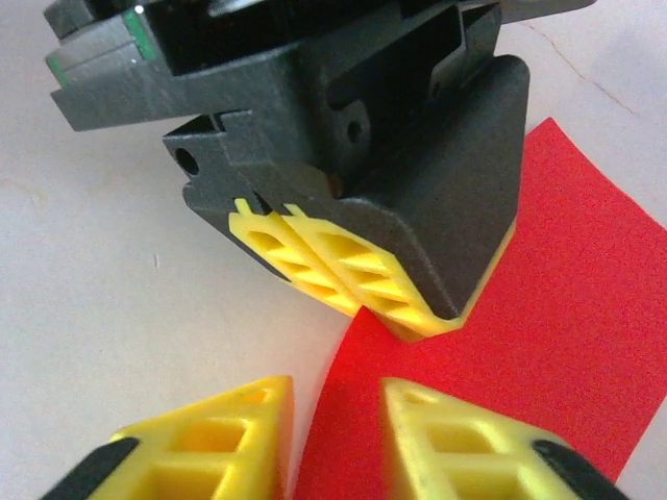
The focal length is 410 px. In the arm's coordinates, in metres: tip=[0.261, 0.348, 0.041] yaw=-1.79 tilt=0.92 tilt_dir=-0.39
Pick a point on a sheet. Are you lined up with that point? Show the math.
Sheet: at (563, 344)
Where the gripper would land if lowered vertically: (316, 405)
Offset right in the picture: about 0.087 m
Offset up in the picture: about 0.022 m
Picture right, in the arm's axes = (cos(yaw), sin(yaw)) = (cos(-1.79), sin(-1.79)) = (-0.217, -0.976)
Picture up, in the arm's axes = (-sin(yaw), cos(yaw)) = (0.976, -0.217)
Move = offset right * picture right + offset up * picture up = 0.087 * (-0.217, -0.976) + 0.022 * (0.976, -0.217) = (0.003, -0.090) m
Target = tip + move = (0.261, 0.348) + (0.003, -0.090) = (0.264, 0.258) m
Length of the move = sqrt(0.003^2 + (-0.090)^2) = 0.090 m
Lined up (within 0.02 m)? 0.090 >= 0.02, so no
